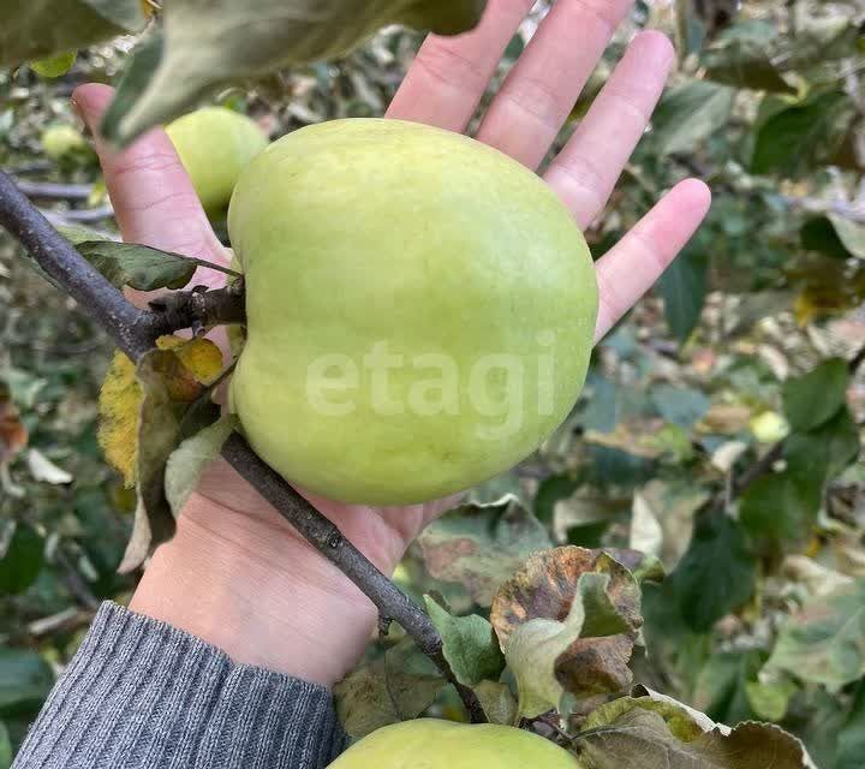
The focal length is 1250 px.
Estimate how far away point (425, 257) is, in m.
0.300
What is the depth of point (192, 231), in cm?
43.6
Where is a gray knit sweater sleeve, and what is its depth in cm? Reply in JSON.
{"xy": [176, 707], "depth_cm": 36.2}
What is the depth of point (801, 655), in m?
0.498
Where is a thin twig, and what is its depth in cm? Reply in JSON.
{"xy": [345, 558], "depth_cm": 32.4}
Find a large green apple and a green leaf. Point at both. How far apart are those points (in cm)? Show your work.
Large green apple: pixel (405, 310), depth: about 29.9 cm
Green leaf: pixel (680, 741), depth: about 30.9 cm
Offset across the image: about 12.6 cm
Depth offset = 30.9 - 29.9 = 1.0 cm
Distance = sqrt(offset across the image^2 + depth offset^2) = sqrt(12.6^2 + 1.0^2) = 12.6 cm
